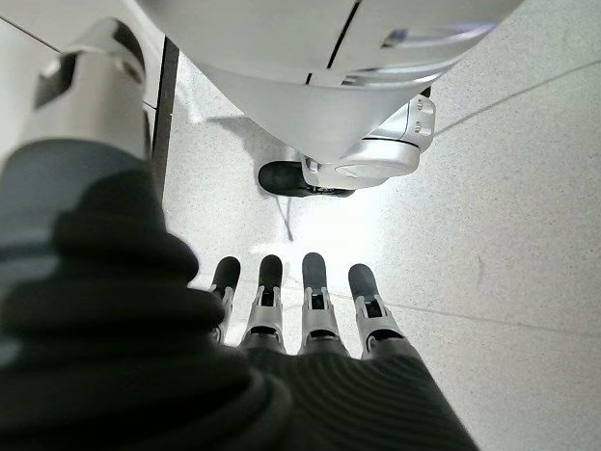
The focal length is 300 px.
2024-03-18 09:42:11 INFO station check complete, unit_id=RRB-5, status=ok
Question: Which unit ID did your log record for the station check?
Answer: The log recorded the unit ID RRB-5.

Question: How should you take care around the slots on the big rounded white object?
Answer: Keep your fingertips out of them.

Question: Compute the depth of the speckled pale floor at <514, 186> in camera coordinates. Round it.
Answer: ~64 cm

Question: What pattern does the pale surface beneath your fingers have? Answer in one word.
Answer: Speckled

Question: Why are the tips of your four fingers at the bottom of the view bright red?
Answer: They aren't red; they're black.

